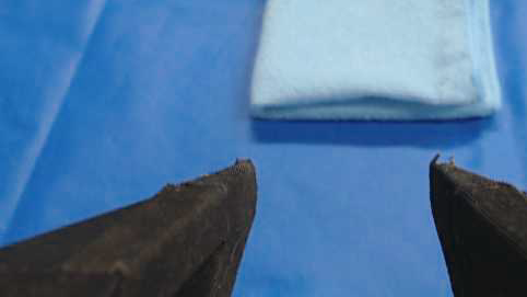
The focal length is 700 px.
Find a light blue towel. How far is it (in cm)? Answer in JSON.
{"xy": [367, 38], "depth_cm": 43.7}
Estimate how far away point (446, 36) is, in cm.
42.9
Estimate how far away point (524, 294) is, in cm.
10.3
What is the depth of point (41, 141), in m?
0.401
